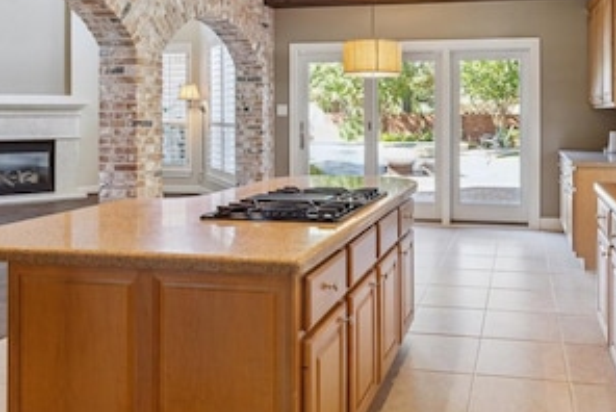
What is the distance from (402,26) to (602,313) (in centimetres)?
415

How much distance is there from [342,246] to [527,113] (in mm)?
4561

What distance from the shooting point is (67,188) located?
9824 millimetres

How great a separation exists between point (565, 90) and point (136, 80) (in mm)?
4095

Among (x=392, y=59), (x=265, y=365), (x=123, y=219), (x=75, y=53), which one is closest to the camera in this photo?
(x=265, y=365)

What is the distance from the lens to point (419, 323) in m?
3.69

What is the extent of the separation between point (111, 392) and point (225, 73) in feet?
24.1

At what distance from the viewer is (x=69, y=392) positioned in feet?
6.63

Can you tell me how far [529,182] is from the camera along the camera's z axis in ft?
20.1

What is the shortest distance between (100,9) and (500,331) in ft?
11.2

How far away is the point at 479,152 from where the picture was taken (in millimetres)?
6260

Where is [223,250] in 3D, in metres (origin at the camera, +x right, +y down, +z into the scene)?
(-0.22, 0.12, 1.82)

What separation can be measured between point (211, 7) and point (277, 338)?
4430 mm

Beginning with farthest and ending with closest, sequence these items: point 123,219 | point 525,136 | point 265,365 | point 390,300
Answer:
point 525,136
point 390,300
point 123,219
point 265,365

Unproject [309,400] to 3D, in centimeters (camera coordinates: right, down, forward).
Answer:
(2, 55, 187)

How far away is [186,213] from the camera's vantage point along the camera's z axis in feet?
8.14

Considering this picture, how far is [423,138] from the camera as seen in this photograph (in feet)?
21.1

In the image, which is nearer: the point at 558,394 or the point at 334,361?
the point at 334,361

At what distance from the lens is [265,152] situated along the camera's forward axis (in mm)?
6837

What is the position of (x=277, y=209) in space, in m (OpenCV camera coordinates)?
(-0.10, 0.00, 2.38)

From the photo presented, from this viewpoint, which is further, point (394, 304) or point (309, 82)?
point (309, 82)

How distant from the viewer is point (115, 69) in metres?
4.64

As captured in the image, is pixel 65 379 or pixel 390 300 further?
pixel 390 300
